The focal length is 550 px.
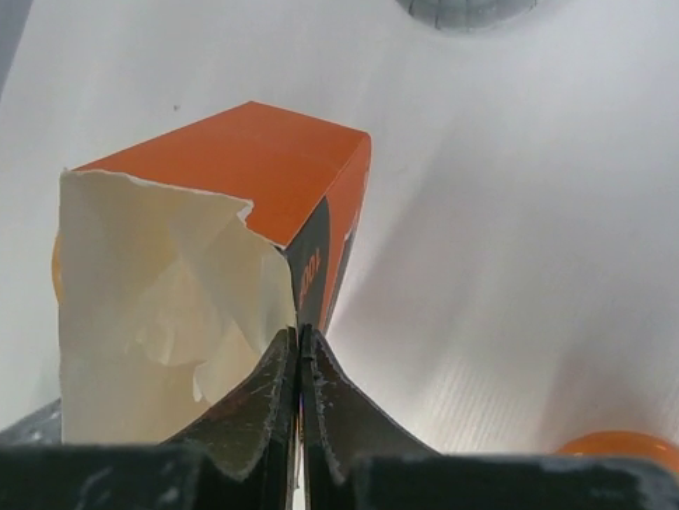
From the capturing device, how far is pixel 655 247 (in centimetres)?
29.1

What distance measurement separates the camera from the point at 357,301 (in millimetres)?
342

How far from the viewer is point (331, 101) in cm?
35.9

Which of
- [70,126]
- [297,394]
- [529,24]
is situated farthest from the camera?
[70,126]

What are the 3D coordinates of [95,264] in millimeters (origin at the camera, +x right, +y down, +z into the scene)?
(-61, 2, 134)

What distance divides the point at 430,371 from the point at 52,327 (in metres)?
0.301

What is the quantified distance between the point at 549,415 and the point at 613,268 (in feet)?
0.283

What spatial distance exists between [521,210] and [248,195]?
217 mm

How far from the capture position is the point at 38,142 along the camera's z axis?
0.447m

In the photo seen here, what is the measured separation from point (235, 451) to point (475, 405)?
0.267 meters

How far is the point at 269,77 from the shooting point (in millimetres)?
376

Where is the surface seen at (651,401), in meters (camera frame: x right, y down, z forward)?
(0.160, 0.075, 0.285)

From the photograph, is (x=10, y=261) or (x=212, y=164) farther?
(x=10, y=261)

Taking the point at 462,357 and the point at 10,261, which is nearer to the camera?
the point at 462,357

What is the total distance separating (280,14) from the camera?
1.238 feet

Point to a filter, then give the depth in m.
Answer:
(168,311), 0.146 m

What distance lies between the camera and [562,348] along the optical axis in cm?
30.1

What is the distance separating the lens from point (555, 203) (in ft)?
1.012
